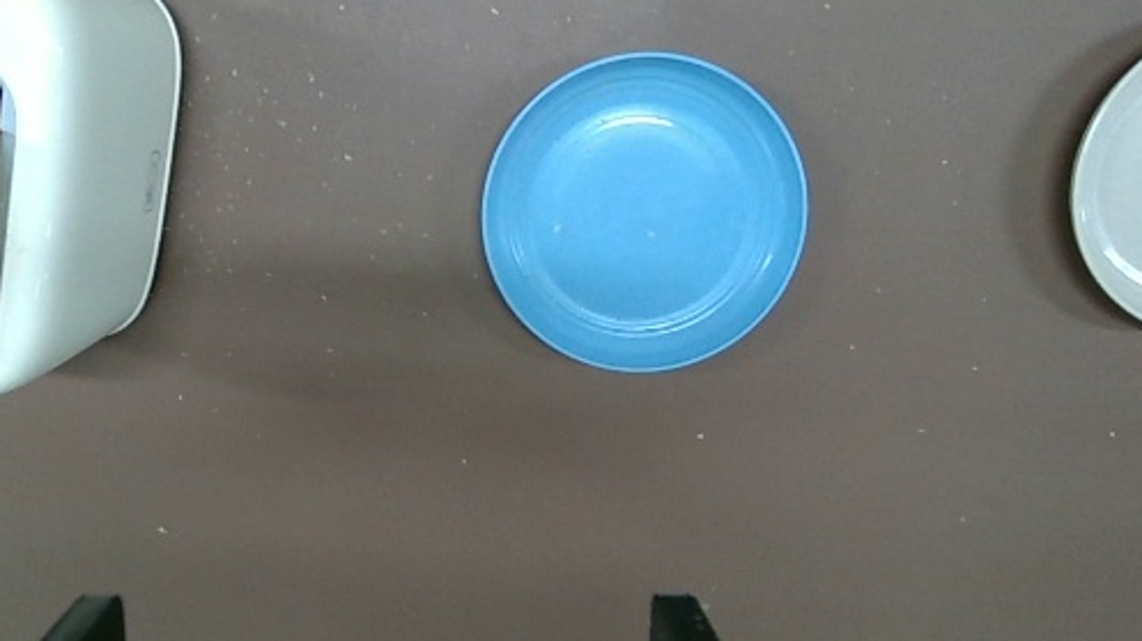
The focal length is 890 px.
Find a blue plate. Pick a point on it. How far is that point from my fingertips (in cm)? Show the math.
Where the fingertips would meet: pixel (390, 613), depth ≈ 16.4 cm
Blue plate: pixel (646, 187), depth ≈ 55.9 cm
Forward = object depth − fingertip depth = 55.9 − 16.4 = 39.5 cm
Right of the fingertips ≈ 13.6 cm
Down from the fingertips ≈ -11.8 cm
Straight-line distance = √(forward² + right² + down²) = √(39.5² + 13.6² + (-11.8)²) = 43.4 cm
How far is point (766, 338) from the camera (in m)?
0.585
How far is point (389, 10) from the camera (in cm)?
55.0
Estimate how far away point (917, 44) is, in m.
0.543
